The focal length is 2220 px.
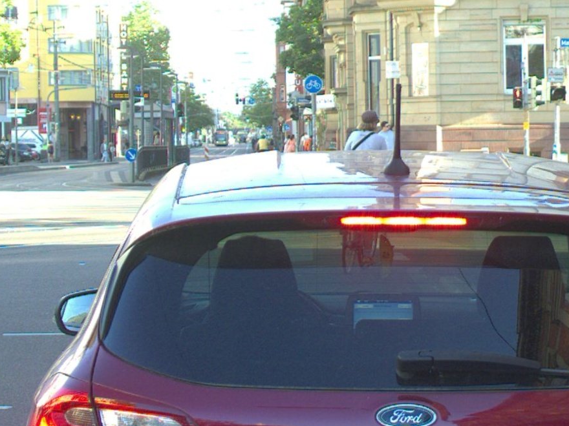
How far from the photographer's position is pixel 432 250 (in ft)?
14.6

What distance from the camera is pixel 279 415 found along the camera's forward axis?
13.8 feet

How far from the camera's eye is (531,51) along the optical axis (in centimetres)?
6808

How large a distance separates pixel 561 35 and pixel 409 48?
22.7 feet

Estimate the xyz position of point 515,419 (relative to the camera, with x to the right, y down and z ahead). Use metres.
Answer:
(0.44, 0.39, 4.18)

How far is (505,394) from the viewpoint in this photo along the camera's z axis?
419cm

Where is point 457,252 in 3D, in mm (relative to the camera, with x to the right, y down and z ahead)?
(344, 78, 4394)

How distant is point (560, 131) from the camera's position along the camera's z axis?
62.3 m

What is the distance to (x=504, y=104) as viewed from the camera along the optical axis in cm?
6252

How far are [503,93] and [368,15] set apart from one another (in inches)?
613

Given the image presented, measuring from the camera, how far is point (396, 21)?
69121 mm

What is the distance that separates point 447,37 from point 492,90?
6.56 ft

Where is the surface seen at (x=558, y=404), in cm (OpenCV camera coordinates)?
(52, 36, 418)

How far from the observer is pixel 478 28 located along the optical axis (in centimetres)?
6253

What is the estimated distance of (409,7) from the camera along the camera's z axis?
63331 mm
